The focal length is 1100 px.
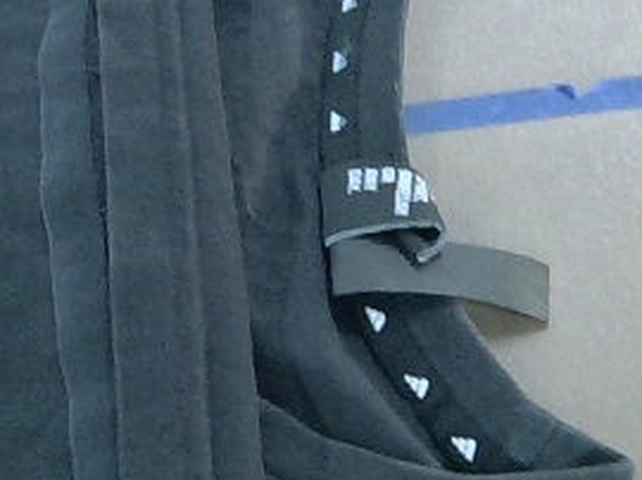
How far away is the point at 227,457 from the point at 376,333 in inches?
1.91

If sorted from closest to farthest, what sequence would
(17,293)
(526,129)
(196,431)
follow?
(196,431) → (17,293) → (526,129)

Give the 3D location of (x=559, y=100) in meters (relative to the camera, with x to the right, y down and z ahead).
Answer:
(0.064, -0.037, 0.304)

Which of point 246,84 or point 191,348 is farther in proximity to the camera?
point 246,84

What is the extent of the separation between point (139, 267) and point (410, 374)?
0.073 metres

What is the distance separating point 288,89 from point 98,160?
5.4 centimetres

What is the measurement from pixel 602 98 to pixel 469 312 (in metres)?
0.072

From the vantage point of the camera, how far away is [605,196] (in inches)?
11.40

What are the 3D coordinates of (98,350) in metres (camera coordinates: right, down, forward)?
(-0.055, 0.028, 0.269)

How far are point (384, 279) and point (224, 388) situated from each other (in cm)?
4.7

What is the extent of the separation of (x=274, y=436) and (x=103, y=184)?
0.083 meters

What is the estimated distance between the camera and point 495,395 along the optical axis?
0.261 metres

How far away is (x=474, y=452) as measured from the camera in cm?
25.7

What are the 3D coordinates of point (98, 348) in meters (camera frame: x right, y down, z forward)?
(-0.055, 0.027, 0.270)

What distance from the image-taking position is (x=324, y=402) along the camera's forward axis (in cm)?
25.8

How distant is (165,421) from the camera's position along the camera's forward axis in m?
0.257

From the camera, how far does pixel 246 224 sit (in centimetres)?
27.9

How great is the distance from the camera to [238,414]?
0.257 meters

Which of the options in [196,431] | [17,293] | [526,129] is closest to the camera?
[196,431]

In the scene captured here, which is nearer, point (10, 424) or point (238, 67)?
point (10, 424)

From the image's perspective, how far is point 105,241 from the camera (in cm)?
28.1

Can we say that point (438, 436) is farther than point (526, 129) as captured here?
No

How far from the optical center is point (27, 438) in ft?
0.857
